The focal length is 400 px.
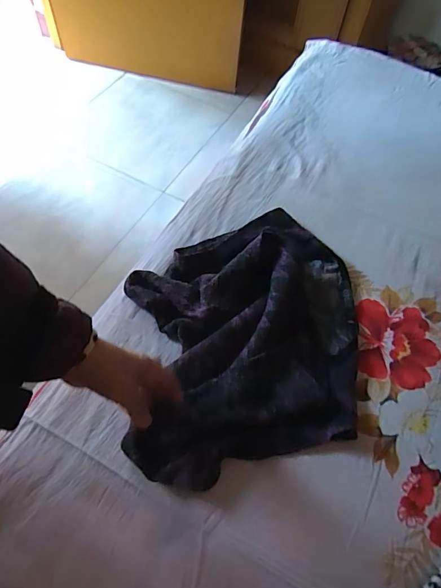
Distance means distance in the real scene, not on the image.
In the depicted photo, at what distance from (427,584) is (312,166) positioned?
0.593 metres

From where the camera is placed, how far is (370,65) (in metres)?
0.861

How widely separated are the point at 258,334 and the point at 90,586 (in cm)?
31.6

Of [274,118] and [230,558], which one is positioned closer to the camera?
[230,558]

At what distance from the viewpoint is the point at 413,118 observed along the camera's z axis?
0.763 metres

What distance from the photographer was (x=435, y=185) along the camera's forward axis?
67.7cm

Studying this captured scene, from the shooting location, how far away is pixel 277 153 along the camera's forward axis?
0.716 m

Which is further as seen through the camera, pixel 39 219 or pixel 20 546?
pixel 39 219

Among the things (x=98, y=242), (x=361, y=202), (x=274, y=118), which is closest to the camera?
(x=361, y=202)

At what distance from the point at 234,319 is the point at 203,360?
2.61 inches

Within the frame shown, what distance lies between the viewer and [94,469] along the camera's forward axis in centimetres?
45.2

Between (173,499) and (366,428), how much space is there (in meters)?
0.240

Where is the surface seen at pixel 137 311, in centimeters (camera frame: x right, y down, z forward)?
(-11.6, 2.4, 55.7)

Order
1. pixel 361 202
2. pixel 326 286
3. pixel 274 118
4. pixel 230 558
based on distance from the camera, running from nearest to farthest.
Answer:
pixel 230 558 < pixel 326 286 < pixel 361 202 < pixel 274 118

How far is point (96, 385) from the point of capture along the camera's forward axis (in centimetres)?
37.5

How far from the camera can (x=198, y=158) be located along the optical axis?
1.377 meters

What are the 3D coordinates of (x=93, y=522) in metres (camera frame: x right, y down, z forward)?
(-0.136, 0.244, 0.425)

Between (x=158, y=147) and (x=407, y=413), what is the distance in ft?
4.153

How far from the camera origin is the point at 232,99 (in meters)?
1.560

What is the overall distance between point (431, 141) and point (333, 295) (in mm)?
405

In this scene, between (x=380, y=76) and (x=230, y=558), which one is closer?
(x=230, y=558)

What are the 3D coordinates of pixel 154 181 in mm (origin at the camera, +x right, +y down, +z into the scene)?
(-221, -379, 1338)

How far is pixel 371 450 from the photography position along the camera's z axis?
18.34 inches
